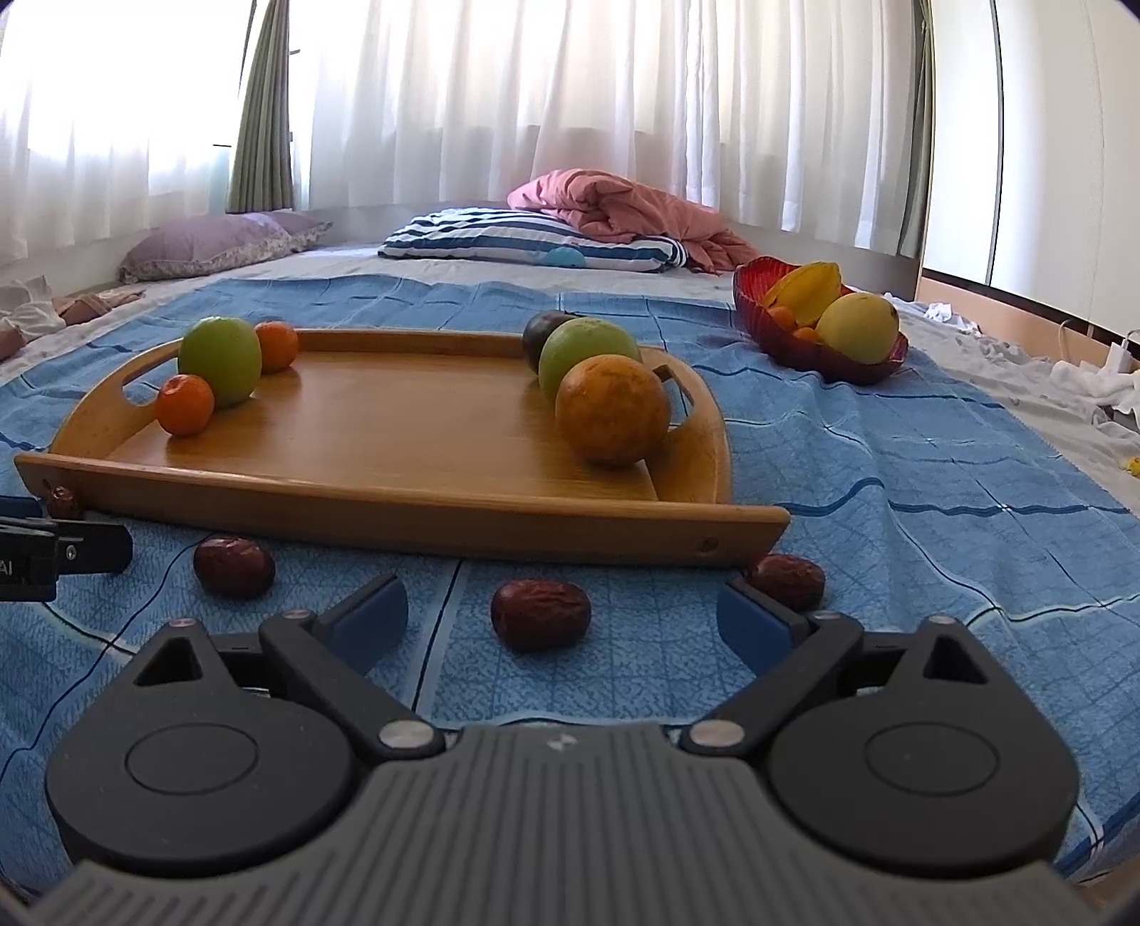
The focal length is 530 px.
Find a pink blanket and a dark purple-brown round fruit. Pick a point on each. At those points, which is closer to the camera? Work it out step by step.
Pink blanket: at (607, 207), depth ≈ 111.6 cm
Dark purple-brown round fruit: at (536, 615), depth ≈ 14.9 cm
Compare the depths: 14.9 < 111.6
Answer: dark purple-brown round fruit
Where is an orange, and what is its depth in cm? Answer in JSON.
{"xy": [184, 407], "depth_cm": 23.4}
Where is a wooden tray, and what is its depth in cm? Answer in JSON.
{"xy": [410, 441], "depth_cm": 26.4}
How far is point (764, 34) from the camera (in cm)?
128.0
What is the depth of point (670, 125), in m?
1.470
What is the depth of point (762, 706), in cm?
6.1
